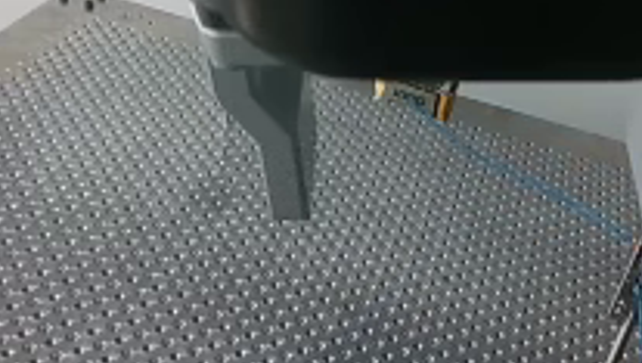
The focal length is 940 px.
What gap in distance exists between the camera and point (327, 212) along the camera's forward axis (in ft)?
2.748

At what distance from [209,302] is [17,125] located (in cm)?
27.9

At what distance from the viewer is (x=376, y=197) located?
87.1cm

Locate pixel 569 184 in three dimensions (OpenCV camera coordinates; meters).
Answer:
(0.253, 0.004, 0.945)

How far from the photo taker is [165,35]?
41.99 inches

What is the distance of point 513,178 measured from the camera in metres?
0.939

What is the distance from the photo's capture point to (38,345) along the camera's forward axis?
26.01 inches

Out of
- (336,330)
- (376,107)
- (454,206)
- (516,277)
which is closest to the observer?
(336,330)

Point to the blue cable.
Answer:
[559, 197]

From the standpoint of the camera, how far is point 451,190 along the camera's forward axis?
903 mm

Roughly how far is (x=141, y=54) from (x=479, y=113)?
0.372 meters

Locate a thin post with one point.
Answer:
[609,358]

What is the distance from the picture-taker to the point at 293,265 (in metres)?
0.770

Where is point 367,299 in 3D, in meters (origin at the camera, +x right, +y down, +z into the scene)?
(0.037, 0.094, 0.751)

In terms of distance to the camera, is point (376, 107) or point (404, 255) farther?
point (376, 107)

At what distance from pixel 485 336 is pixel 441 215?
158 millimetres

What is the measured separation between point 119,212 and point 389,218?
232 millimetres

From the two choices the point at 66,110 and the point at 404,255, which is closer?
the point at 404,255

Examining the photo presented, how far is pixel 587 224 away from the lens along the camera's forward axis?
889mm
